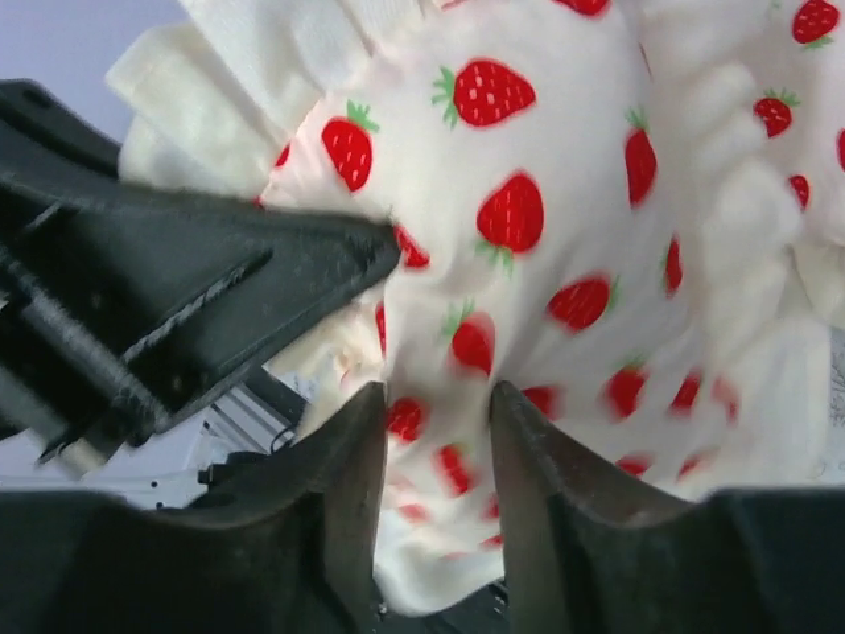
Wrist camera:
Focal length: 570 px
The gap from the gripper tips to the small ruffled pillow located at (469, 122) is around 0.069 m.
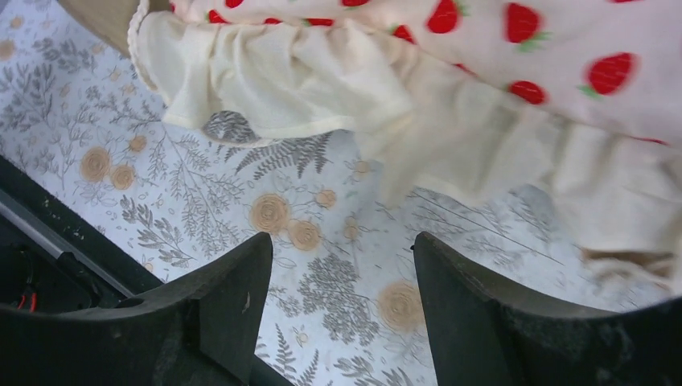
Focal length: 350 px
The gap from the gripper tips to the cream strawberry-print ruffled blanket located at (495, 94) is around 0.104 m.
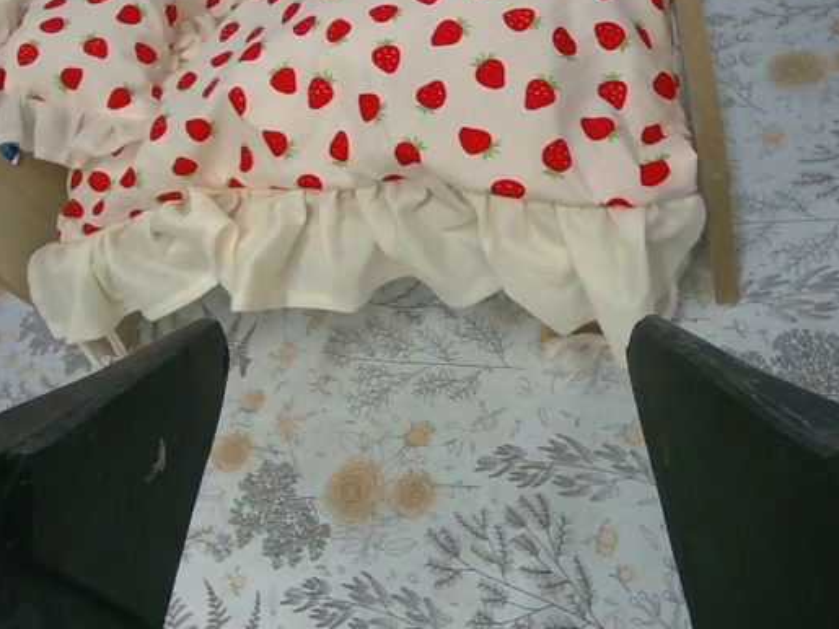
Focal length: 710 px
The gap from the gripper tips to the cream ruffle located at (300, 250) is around 0.284 m.
